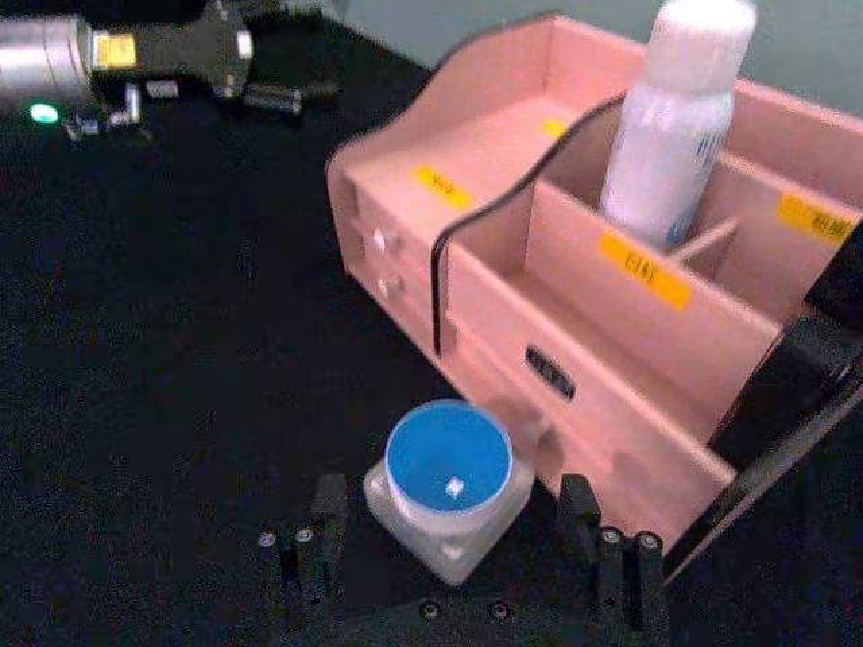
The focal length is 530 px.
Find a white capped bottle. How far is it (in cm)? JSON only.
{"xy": [669, 123], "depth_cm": 21.3}
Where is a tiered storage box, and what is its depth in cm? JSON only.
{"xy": [502, 161], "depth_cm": 33.3}
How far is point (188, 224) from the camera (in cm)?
43.1
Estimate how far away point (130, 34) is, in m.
0.338
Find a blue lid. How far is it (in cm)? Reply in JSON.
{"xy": [448, 483], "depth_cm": 21.6}
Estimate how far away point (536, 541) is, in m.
0.254
